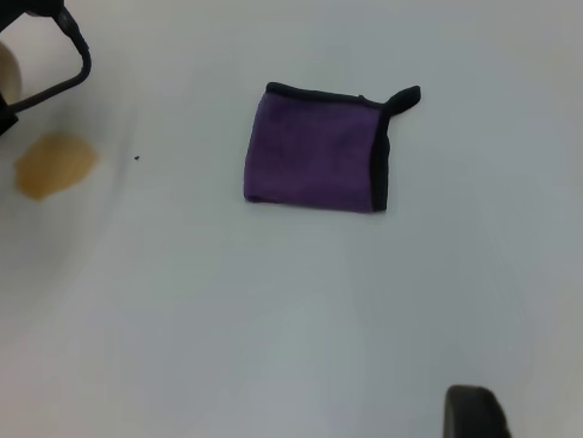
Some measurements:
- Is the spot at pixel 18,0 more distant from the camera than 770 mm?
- no
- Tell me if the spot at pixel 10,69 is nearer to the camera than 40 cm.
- no
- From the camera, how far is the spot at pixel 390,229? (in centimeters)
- 55.9 cm
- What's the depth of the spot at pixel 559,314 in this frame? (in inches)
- 20.3 in
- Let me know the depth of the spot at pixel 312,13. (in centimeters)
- 69.3 cm
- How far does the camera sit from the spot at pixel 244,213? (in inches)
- 22.5 in
